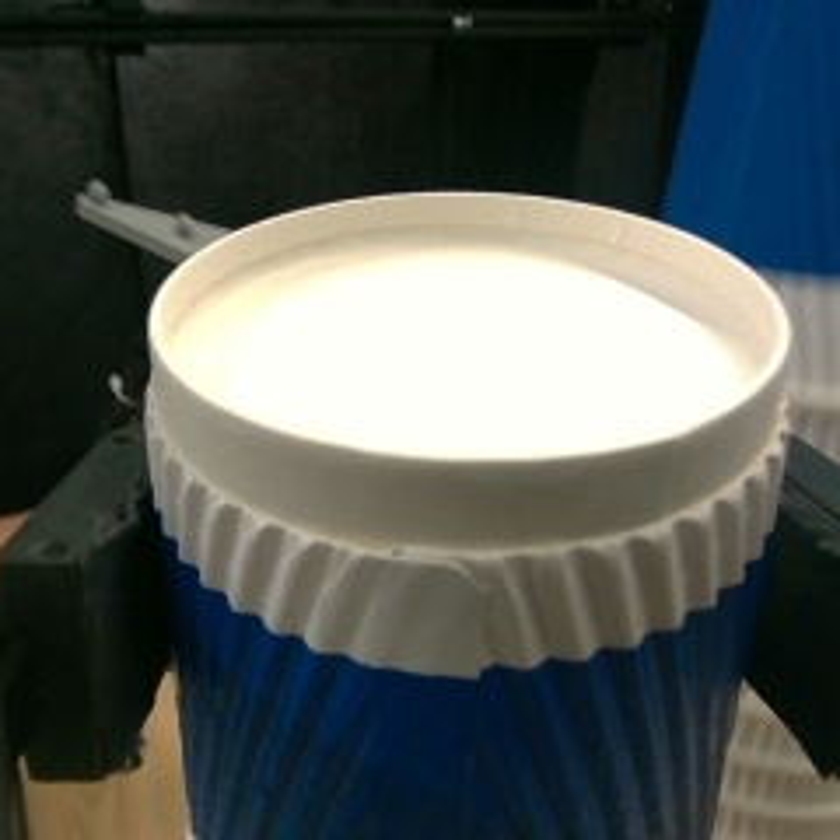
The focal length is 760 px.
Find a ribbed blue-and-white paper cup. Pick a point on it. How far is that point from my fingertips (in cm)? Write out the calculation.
Where the fingertips would meet: pixel (436, 463), depth ≈ 11.2 cm
Ribbed blue-and-white paper cup: pixel (467, 390), depth ≈ 6.6 cm
Forward = object depth - fingertip depth = 6.6 - 11.2 = -4.6 cm
Right of the fingertips ≈ -0.1 cm
Down from the fingertips ≈ -0.9 cm
Distance = sqrt(forward^2 + right^2 + down^2) = sqrt((-4.6)^2 + (-0.1)^2 + (-0.9)^2) = 4.7 cm
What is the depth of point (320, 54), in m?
1.167
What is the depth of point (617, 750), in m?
0.063
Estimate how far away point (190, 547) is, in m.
0.067
